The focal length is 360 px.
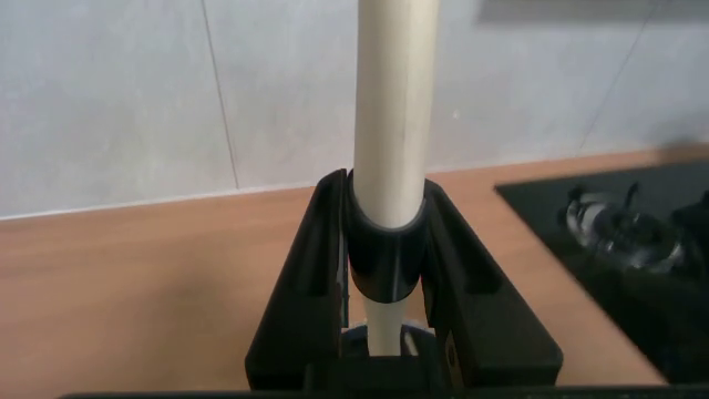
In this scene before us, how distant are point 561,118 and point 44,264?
3.191ft

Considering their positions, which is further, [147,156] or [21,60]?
[147,156]

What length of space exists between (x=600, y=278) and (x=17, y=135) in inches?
36.06

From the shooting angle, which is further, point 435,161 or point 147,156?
point 435,161

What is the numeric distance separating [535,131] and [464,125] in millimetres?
194

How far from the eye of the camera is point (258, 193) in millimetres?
645

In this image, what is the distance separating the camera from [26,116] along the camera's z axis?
49.4cm

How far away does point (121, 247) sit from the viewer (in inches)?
20.47

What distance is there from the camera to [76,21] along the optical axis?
1.443 ft

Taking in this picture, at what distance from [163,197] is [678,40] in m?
1.059

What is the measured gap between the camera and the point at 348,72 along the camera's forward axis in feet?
1.899

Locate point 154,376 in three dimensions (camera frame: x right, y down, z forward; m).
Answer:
(-0.226, 0.191, 0.393)

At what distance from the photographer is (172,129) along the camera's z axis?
563mm

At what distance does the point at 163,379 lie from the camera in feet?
1.283

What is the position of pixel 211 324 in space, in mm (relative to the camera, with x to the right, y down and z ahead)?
(-183, 151, 447)

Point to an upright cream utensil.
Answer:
(398,111)

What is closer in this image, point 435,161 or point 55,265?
point 55,265

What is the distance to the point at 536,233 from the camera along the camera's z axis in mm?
648
